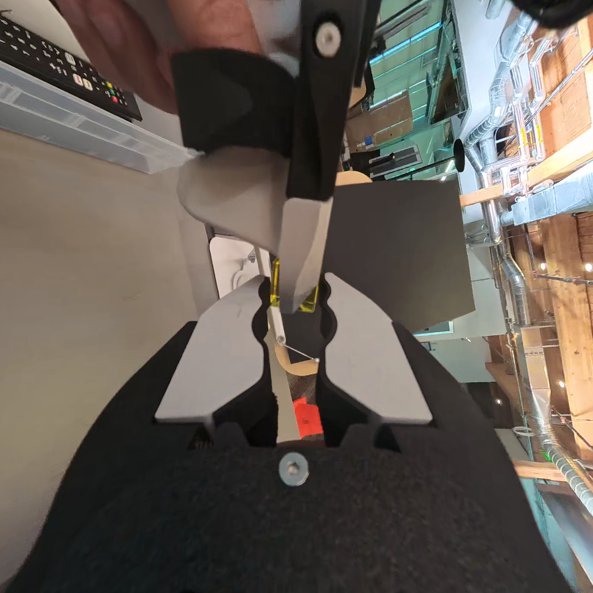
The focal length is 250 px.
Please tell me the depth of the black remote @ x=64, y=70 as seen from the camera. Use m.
The depth is 0.28 m.

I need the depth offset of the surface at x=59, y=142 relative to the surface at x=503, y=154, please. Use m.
My estimate is -4.16 m.

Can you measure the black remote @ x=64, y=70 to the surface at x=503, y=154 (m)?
approx 6.17 m

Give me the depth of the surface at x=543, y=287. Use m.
4.34 m from the camera.

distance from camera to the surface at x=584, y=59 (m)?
2.57 m or so.

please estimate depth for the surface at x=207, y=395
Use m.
About 0.07 m from the camera.

